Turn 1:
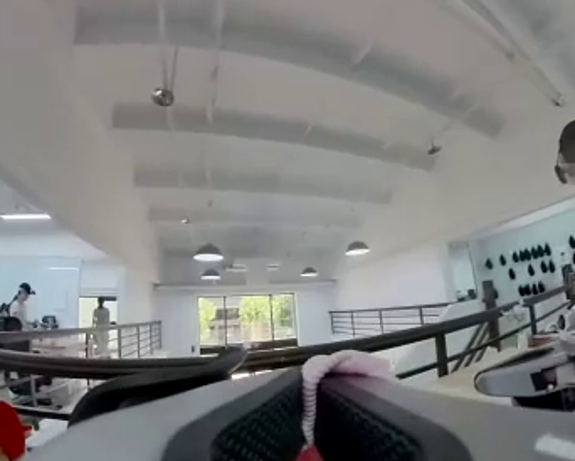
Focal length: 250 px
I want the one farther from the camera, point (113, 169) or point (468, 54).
Looks like point (113, 169).
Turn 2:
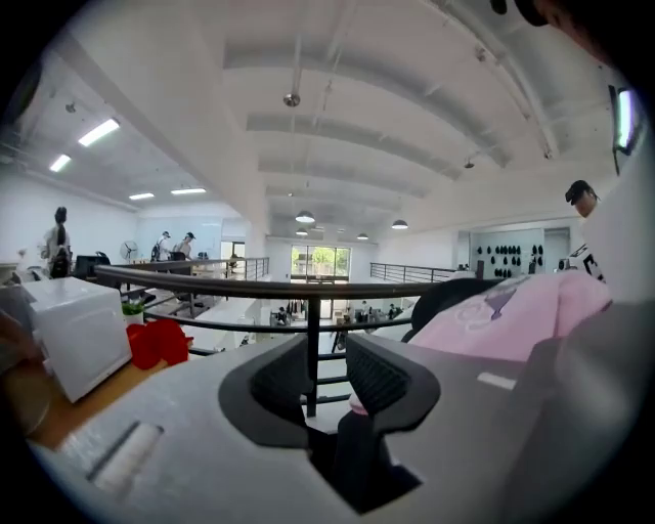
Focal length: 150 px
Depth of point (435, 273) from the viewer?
Estimated at 4.83 metres.
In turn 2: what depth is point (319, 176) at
I'd estimate 4.30 metres.
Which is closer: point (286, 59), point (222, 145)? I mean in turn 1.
Point (286, 59), I think.
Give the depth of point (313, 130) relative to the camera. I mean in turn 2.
It's 2.67 metres away.
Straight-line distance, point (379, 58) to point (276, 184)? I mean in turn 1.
Roughly 3.20 metres.
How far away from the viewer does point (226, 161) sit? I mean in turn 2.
2.22 metres or so.
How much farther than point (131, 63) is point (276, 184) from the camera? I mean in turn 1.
About 2.88 metres.
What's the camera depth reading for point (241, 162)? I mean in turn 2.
The depth is 2.85 metres.
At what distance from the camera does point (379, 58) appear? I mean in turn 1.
It's roughly 2.51 metres from the lens.
